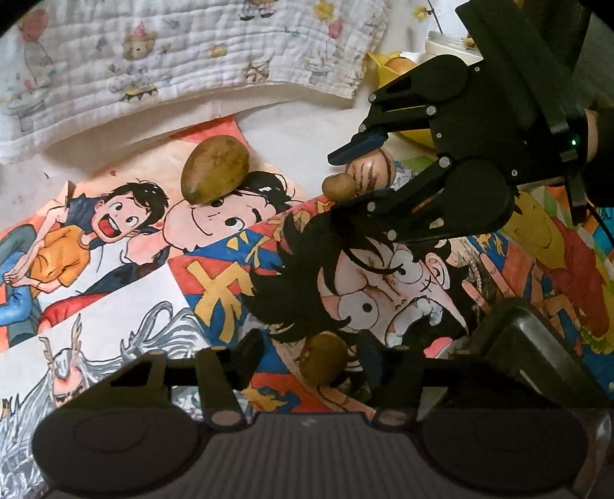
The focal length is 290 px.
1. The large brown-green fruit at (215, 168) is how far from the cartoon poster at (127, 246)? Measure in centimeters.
~9.7 cm
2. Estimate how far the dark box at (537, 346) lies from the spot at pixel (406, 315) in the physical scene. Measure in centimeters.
My estimate is 13.2 cm.
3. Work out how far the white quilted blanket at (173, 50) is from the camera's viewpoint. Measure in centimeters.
Estimated at 17.1 cm.
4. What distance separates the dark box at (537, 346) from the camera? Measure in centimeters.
Roughly 17.8 cm from the viewpoint.
